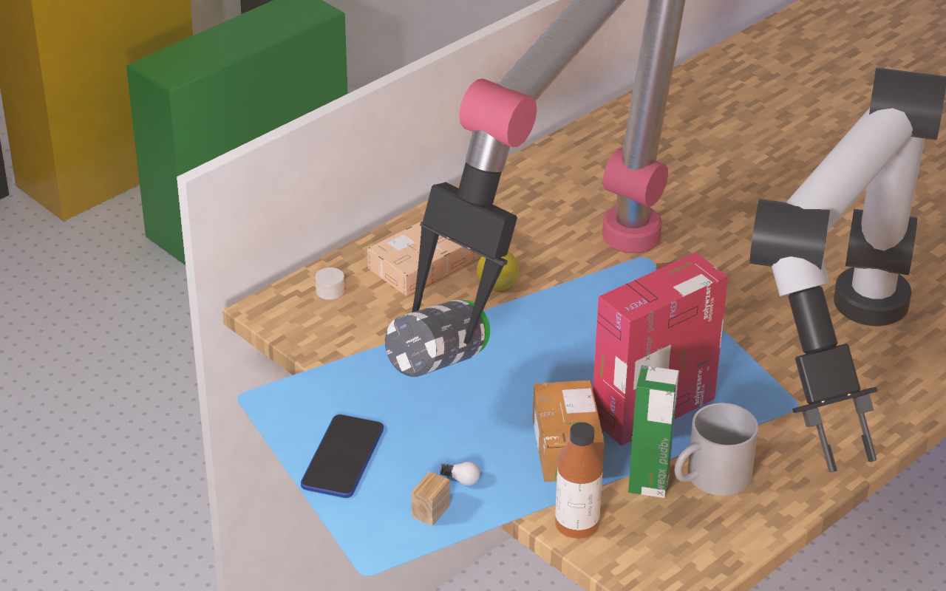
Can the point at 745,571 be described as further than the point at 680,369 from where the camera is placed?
No

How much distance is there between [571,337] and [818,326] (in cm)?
45.9

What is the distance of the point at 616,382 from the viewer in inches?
103.74

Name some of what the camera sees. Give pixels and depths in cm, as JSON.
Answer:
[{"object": "bulb", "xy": [461, 472], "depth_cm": 260.6}, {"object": "jar", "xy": [434, 337], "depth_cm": 257.1}]

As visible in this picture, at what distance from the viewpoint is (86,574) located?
3.795 meters

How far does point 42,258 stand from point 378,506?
2.182m

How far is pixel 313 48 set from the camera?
14.806ft

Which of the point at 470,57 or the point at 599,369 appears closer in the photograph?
the point at 599,369

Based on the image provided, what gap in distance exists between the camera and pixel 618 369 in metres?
2.620

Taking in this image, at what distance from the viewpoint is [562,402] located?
2656 millimetres

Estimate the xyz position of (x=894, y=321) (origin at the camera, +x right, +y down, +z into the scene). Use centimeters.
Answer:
(60.5, 3.8, 289.1)

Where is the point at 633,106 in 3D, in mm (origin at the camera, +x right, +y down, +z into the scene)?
(233, -275, 2922)

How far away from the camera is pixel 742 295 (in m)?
2.947

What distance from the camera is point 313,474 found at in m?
2.625

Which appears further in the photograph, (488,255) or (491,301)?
(491,301)

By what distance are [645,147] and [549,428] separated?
1.735ft

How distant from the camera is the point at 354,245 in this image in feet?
9.956

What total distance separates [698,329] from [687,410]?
0.460 feet
